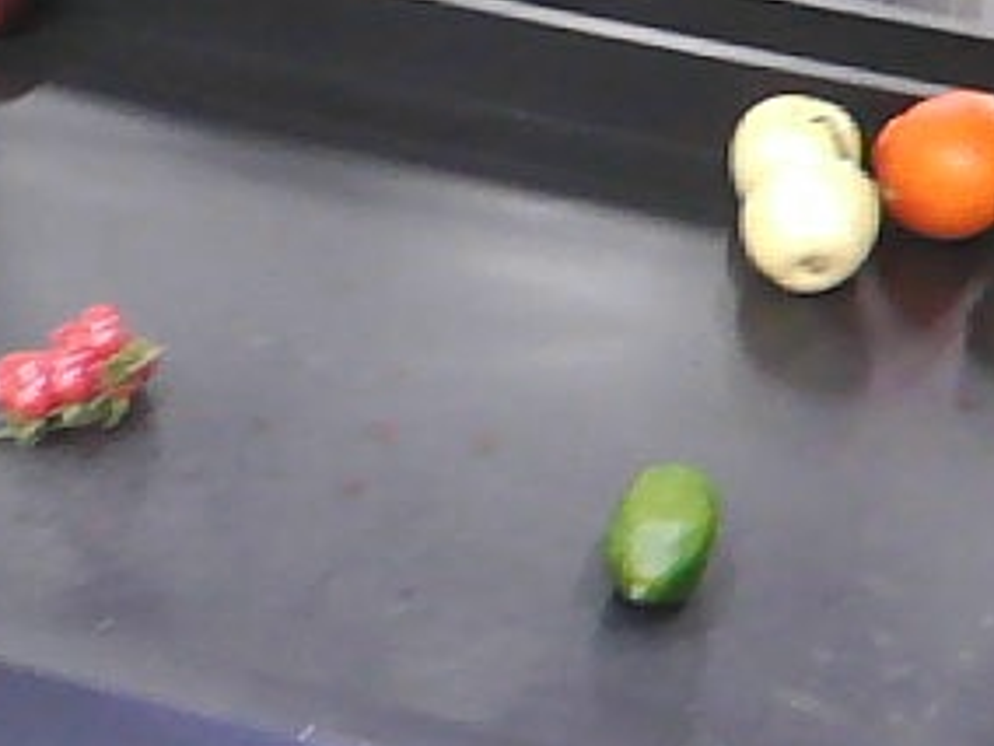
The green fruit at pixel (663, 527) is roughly 5 cm across.
